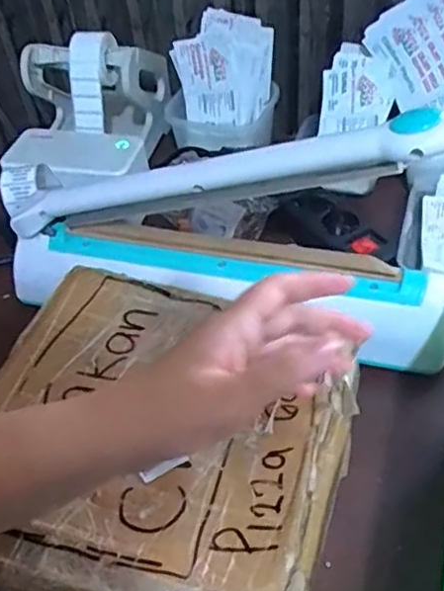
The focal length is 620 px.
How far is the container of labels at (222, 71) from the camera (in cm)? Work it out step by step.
Edge pixels: (222, 9), (222, 149)
True span ≈ 16.3 cm
Apparent span = 149 − 9 = 140 px
Distance from the camera = focal length × true span / apparent span = 620 × 16.3 / 140 = 72.2 cm
